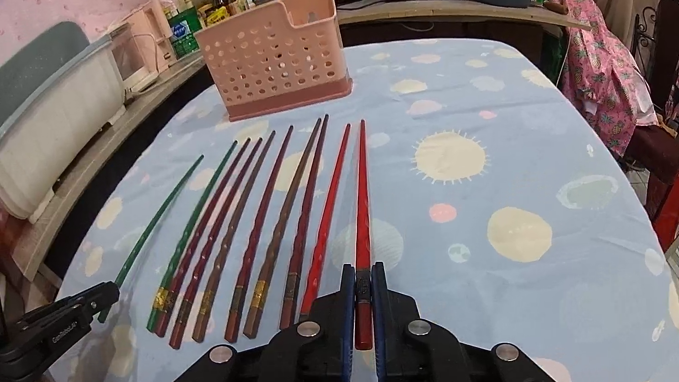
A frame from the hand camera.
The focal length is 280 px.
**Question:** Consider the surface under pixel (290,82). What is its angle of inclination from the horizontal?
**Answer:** 85°.

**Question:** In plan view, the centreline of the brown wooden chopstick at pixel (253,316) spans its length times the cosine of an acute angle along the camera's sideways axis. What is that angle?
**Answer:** 66°.

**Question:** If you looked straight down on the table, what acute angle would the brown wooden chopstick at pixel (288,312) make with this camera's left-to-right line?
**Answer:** 75°.

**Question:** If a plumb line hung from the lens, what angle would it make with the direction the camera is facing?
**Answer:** 47°.

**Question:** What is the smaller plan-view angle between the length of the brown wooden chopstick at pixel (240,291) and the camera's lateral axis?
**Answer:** 66°.

